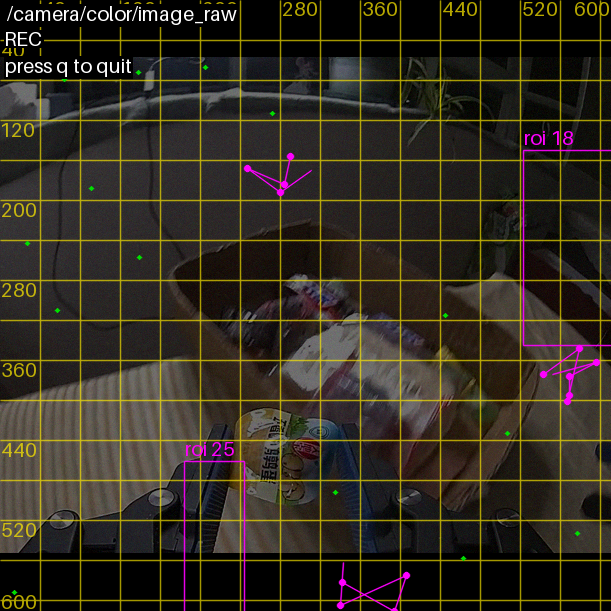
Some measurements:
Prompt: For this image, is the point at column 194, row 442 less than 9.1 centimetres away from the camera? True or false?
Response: false

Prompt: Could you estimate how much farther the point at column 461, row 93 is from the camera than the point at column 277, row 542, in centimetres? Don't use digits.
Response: one hundred twenty-one centimetres

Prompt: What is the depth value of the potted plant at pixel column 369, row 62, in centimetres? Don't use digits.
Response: fifty centimetres

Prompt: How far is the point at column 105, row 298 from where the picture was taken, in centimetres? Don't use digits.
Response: forty-eight centimetres

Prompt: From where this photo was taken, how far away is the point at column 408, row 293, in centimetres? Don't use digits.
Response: twenty-nine centimetres

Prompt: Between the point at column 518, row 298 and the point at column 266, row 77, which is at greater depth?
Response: the point at column 266, row 77

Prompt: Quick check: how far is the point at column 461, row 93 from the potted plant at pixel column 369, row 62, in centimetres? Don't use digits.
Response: one hundred twenty-eight centimetres

